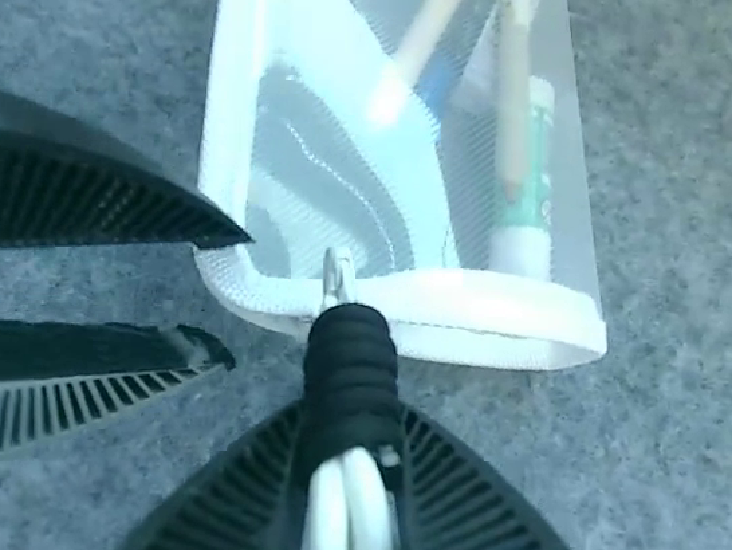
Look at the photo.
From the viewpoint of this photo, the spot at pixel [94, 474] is 19 cm away.
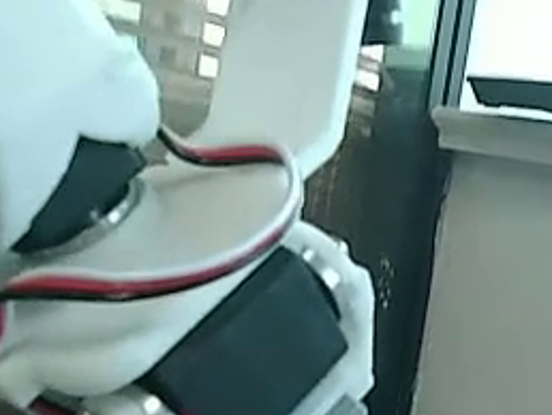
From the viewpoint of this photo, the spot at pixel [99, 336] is 20 cm away.
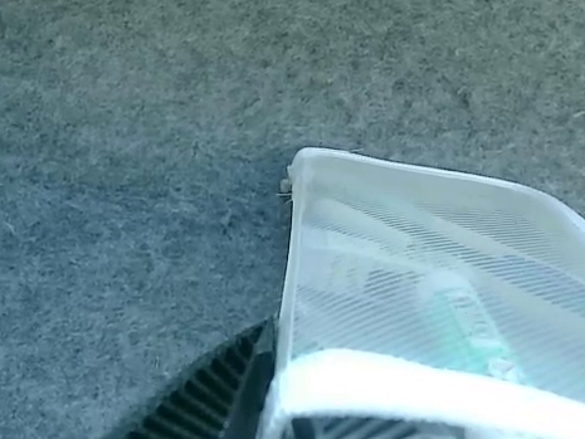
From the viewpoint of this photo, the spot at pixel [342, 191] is 27 cm away.
